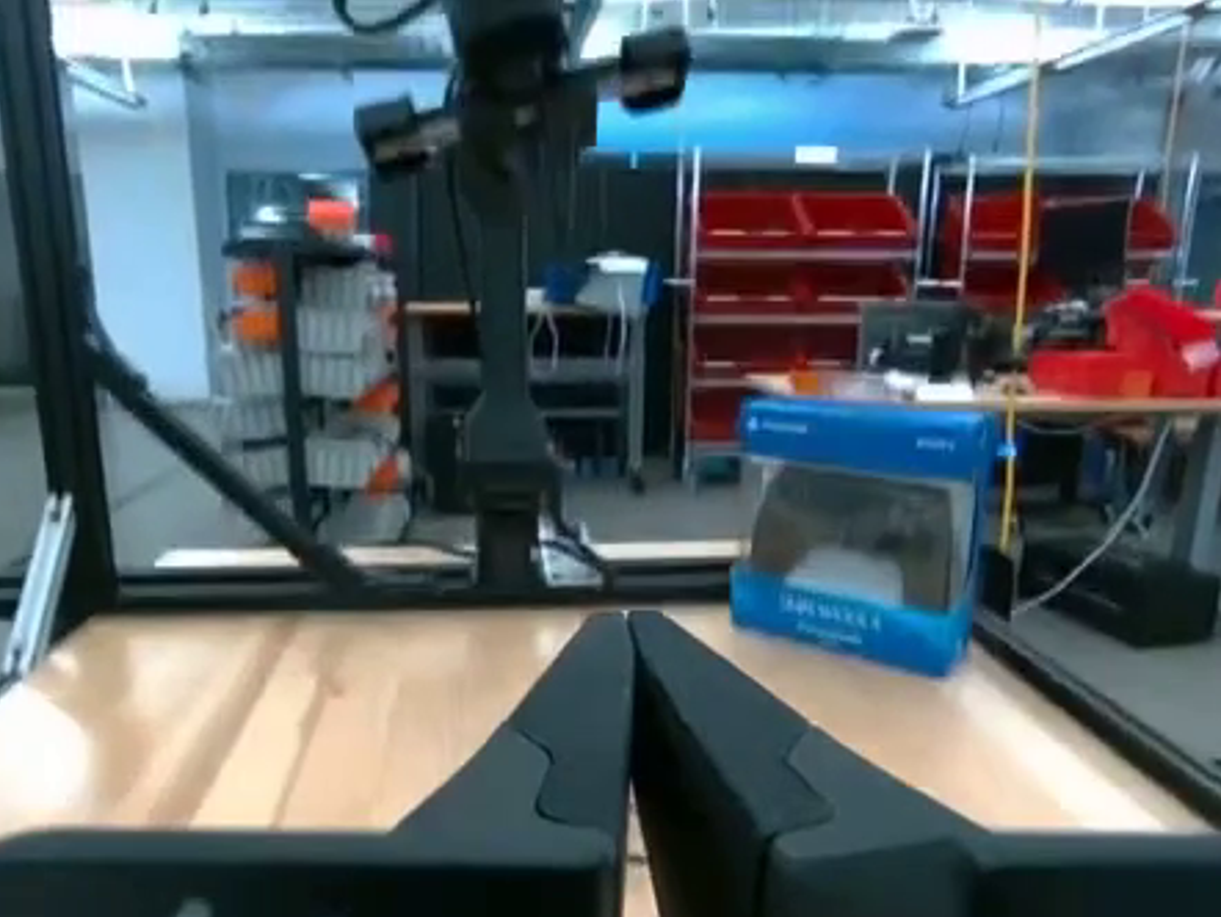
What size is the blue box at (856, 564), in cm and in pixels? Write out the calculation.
Real size: about 18.5 cm
Edge pixels: (849, 654), (871, 404)
Size in pixels = sqrt((871 - 849)^2 + (654 - 404)^2) = 251 px
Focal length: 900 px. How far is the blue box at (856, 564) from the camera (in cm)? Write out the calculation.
Distance from the camera = focal length * real size / size in pixels = 900 * 18.5 / 251 = 66.3 cm
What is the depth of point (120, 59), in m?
3.969
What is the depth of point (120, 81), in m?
3.951
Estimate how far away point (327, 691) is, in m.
0.614
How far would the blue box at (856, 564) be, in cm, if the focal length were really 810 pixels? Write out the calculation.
Distance from the camera = focal length * real size / size in pixels = 810 * 18.5 / 251 = 59.7 cm
